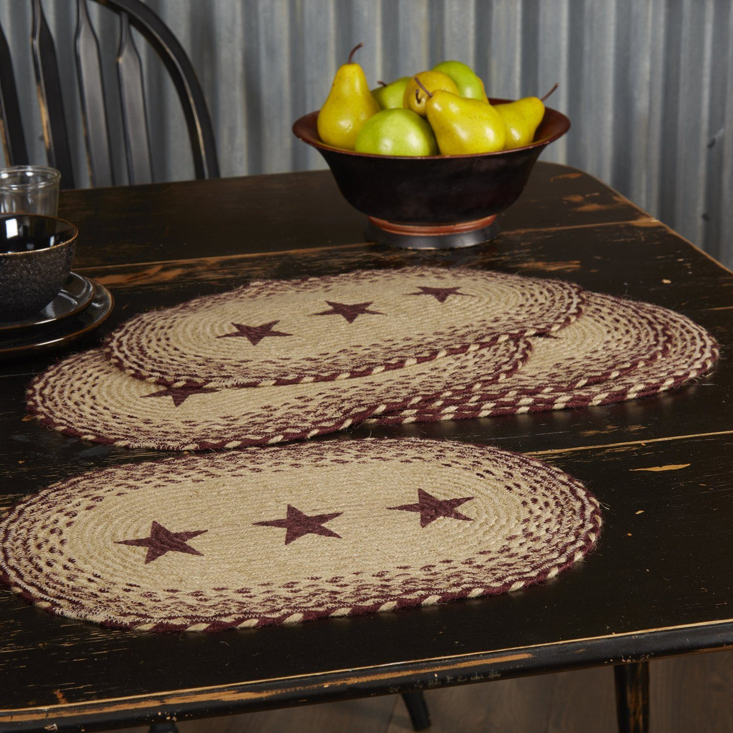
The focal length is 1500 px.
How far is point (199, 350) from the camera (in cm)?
133.6
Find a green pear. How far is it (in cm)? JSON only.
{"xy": [346, 106], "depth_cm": 160.6}
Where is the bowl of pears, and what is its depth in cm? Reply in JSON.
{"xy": [429, 153], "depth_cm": 155.5}
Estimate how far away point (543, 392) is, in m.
1.240
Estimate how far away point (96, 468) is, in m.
1.169
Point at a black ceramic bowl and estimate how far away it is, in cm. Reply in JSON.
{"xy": [433, 187], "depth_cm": 155.2}
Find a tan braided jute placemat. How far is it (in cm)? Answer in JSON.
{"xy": [243, 409], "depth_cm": 123.7}
